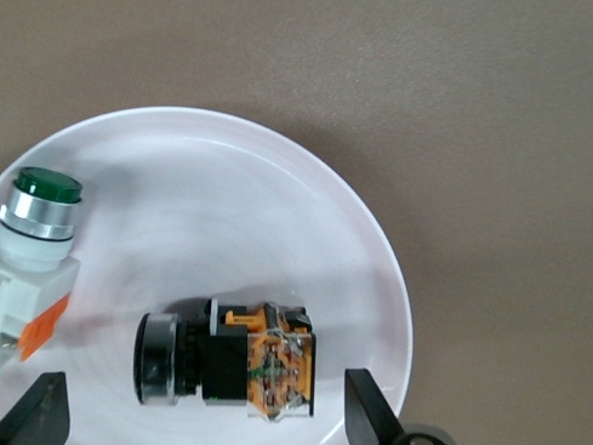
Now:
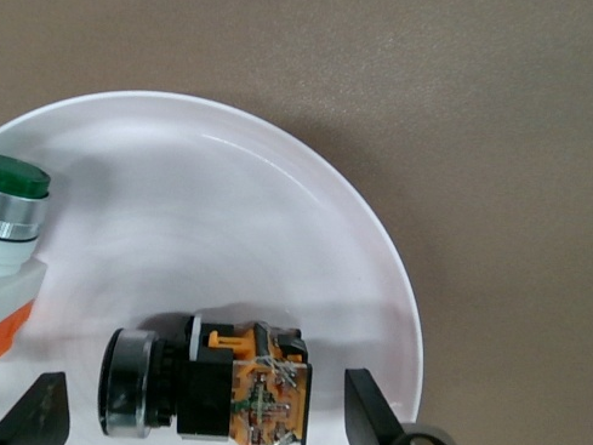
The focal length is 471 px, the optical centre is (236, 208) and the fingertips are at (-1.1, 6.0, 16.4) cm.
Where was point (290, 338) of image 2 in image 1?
[296, 314]
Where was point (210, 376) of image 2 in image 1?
[229, 349]
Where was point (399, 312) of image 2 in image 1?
[390, 289]
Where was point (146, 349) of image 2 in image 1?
[171, 329]
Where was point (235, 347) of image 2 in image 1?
[249, 323]
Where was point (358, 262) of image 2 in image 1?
[352, 246]
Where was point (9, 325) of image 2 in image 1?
[51, 314]
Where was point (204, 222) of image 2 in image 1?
[216, 218]
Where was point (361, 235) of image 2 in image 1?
[354, 223]
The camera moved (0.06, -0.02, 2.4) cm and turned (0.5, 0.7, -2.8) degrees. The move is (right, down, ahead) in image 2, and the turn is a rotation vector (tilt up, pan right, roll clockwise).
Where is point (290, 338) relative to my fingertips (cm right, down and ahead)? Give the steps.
Match in image 1: (296, 314)
Lens distortion: small
Corrected for the turn = (296, 314) rotated by (-0.5, -0.7, 2.8) degrees = (285, 321)
Shift in y = 321 − 338 = -17 px
Pixels from centre = 321 − 208 = 113 px
Depth = (focal length × move down − pixels from centre × move ahead) / shift = (471 × (-0.02) − 113 × 2.4) / (-17) = (-9.42 − 271.2) / (-17) = -280.62 / (-17) = 16.5 cm
Right of the camera = (x − centre x) × depth / focal length = (290 − 236) × 16.5 / 471 = 1.9 cm
Down from the camera = (y − centre y) × depth / focal length = (338 − 208) × 16.5 / 471 = 4.6 cm
From the fingertips = (right, down, depth) − fingertips = (1.9, 4.6, 16.5) − (-1.1, 6.0, 16.4) = (3.0, -1.4, 0.1) cm
Between the fingers? maybe
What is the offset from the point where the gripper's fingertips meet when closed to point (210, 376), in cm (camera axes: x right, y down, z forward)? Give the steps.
Match in image 1: (229, 349)
Lens distortion: small
Corrected for the turn = (229, 349) rotated by (-0.5, -0.7, 2.8) degrees = (216, 353)
Shift in y = 353 − 376 = -23 px
Pixels from centre = 353 − 208 = 145 px
Depth = (focal length × move down − pixels from centre × move ahead) / shift = (471 × (-0.02) − 145 × 2.4) / (-23) = (-9.42 − 348) / (-23) = -357.42 / (-23) = 15.5 cm
Right of the camera = (x − centre x) × depth / focal length = (210 − 236) × 15.5 / 471 = -0.9 cm
Down from the camera = (y − centre y) × depth / focal length = (376 − 208) × 15.5 / 471 = 5.5 cm
From the fingertips = (right, down, depth) − fingertips = (-0.9, 5.5, 15.5) − (-1.1, 6.0, 16.4) = (0.2, -0.5, -0.9) cm
Between the fingers? yes
